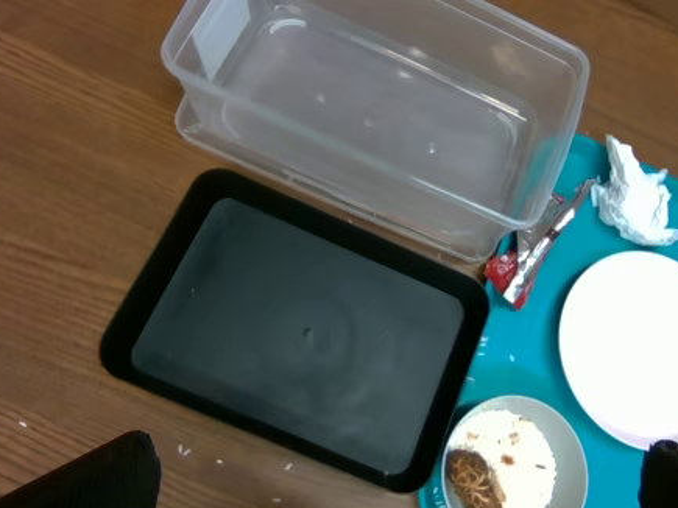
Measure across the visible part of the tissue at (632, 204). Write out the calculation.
True span ≈ 6.1 cm
Edges: (617, 227), (652, 174)
Span in the image = √((652 - 617)² + (227 - 174)²) = 64 px
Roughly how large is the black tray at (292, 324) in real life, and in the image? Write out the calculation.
True span ≈ 28.2 cm
Edges: (148, 263), (456, 395)
Span in the image = √((456 - 148)² + (395 - 263)²) = 335 px
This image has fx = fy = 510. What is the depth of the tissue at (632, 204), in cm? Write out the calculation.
Distance from the camera = focal length · true span / span in the image = 510 · 6.1 / 64 = 48.6 cm
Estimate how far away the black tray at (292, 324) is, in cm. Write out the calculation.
Distance from the camera = focal length · true span / span in the image = 510 · 28.2 / 335 = 42.9 cm
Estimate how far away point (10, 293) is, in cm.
39.8
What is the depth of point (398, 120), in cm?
49.6
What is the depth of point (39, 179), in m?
0.422
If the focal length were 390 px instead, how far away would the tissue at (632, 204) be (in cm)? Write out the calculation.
Distance from the camera = focal length · true span / span in the image = 390 · 6.1 / 64 = 37.2 cm
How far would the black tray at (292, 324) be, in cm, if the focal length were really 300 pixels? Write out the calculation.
Distance from the camera = focal length · true span / span in the image = 300 · 28.2 / 335 = 25.3 cm
